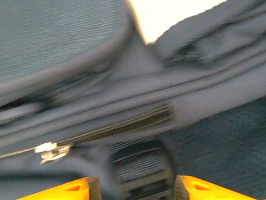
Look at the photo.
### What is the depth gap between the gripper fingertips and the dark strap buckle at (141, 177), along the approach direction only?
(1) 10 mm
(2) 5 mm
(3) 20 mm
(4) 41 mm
(3) 20 mm

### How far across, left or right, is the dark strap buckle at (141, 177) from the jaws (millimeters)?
2 mm right.

